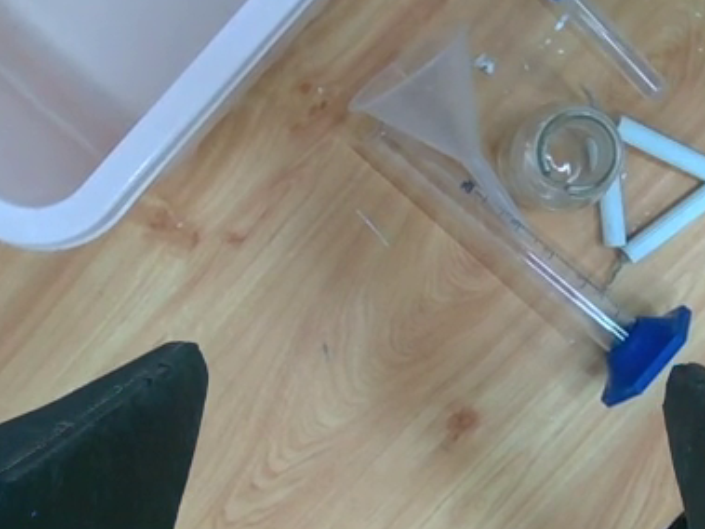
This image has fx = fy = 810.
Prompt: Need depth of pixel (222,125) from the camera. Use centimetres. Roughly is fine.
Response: Around 39 centimetres.

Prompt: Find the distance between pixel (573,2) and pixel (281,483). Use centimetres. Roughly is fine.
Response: Straight line: 27 centimetres.

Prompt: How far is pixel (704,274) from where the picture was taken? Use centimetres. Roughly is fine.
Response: About 38 centimetres.

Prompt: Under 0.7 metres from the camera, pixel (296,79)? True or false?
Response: True

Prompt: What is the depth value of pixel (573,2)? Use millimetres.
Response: Approximately 371 millimetres.

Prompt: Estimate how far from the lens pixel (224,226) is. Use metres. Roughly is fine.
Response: Roughly 0.39 metres from the viewpoint.

